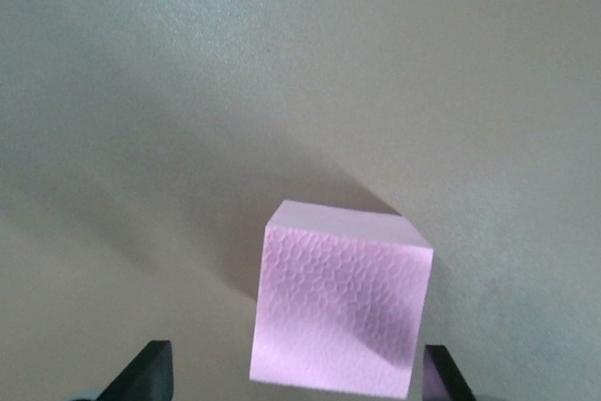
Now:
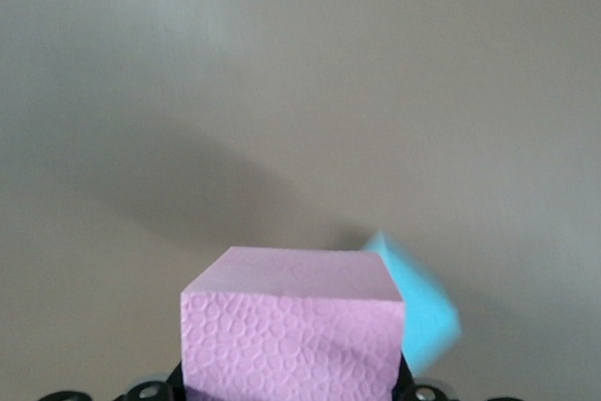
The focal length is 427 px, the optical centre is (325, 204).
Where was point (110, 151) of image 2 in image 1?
[61, 305]
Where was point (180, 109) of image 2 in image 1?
[177, 276]
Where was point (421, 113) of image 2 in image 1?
[497, 357]
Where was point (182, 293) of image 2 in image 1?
moved
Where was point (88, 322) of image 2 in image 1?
out of view
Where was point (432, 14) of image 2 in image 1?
[546, 240]
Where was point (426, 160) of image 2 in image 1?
out of view
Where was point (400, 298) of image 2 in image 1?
moved
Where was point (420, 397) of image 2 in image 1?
on the gripper
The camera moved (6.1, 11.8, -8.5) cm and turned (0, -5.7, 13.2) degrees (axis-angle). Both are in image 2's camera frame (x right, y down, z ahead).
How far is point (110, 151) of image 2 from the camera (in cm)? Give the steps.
In image 1: (61, 305)
Lens distortion: small
Corrected for the turn = (61, 305) rotated by (0, 5.7, -13.2) degrees = (144, 350)
Parallax in y = 350 - 151 = 199 px
Pixels from centre = 350 - 204 = 146 px
Depth = (focal length * move down - pixels from centre * move ahead) / parallax = (427 * 11.8 - 146 * (-8.5)) / 199 = (5038.6 - (-1241)) / 199 = 6279.6 / 199 = 31.6 cm
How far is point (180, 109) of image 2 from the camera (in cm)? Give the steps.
In image 1: (177, 276)
Lens distortion: small
Corrected for the turn = (177, 276) rotated by (0, 5.7, -13.2) degrees = (242, 300)
Parallax in y = 300 - 109 = 191 px
Pixels from centre = 300 - 204 = 96 px
Depth = (focal length * move down - pixels from centre * move ahead) / parallax = (427 * 11.8 - 96 * (-8.5)) / 191 = (5038.6 - (-816)) / 191 = 5854.6 / 191 = 30.7 cm
